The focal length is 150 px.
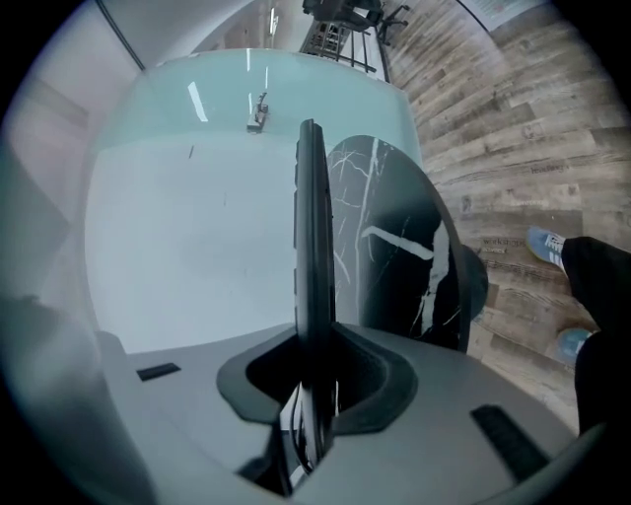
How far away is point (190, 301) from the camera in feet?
2.284

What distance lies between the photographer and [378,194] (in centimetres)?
15.7

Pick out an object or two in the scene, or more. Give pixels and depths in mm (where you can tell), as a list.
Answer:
- table [395, 256]: 127 mm
- keyboard [312, 227]

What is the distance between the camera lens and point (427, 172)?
2.504ft

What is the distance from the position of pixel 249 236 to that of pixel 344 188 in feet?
2.124

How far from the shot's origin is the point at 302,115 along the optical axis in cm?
61.2

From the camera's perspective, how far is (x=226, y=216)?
706 millimetres

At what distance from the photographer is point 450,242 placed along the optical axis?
3.07 inches

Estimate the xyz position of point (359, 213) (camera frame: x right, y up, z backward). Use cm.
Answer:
(5.4, 5.2, -19.8)

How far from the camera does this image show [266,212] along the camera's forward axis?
2.467ft

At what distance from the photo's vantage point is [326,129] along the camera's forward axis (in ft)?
2.151

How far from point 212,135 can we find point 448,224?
1.094m

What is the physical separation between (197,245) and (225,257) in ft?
0.582

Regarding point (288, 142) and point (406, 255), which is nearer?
point (406, 255)

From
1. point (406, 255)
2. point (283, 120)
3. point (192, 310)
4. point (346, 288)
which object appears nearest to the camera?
point (406, 255)

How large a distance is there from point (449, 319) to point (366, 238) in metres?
0.123

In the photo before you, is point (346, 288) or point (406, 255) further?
point (346, 288)

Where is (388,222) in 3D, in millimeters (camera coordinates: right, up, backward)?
(69, 28, -138)
